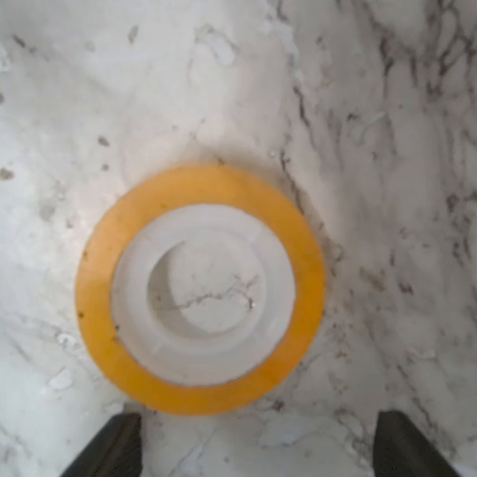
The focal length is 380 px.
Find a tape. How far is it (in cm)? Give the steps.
Location: (193, 185)
Endpoints: (118, 386), (281, 195)
Size in pixels = √((281 - 118)² + (386 - 195)²) = 251 px
Actual size ≈ 5.7 cm
Distance = focal length · actual size / size in pixels = 380 · 5.7 / 251 = 8.6 cm
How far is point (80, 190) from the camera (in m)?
0.09
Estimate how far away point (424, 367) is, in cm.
10.2
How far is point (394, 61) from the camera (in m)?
0.09
